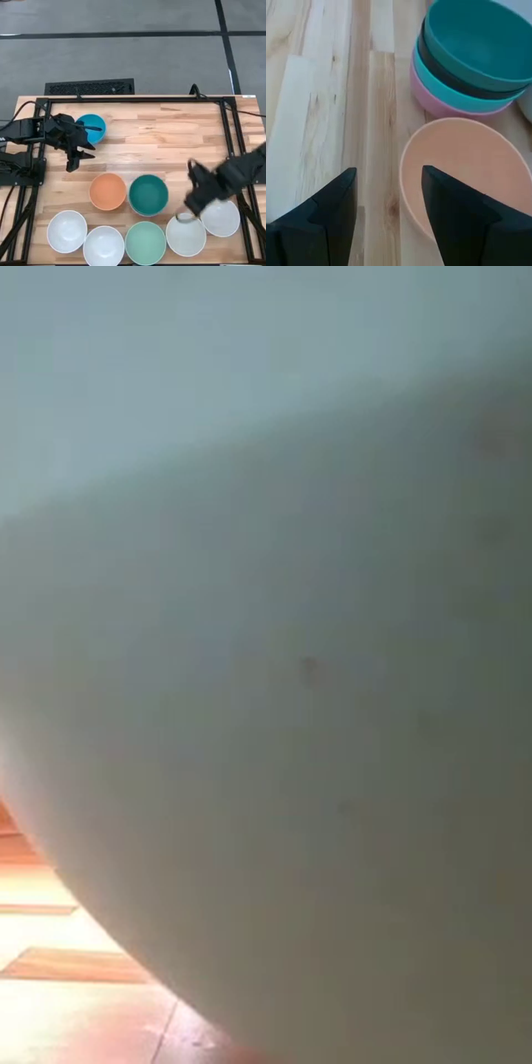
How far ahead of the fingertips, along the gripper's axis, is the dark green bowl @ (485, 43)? 27.5 centimeters
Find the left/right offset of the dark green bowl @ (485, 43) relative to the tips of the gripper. 16.2 centimeters right
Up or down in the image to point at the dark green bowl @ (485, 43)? up
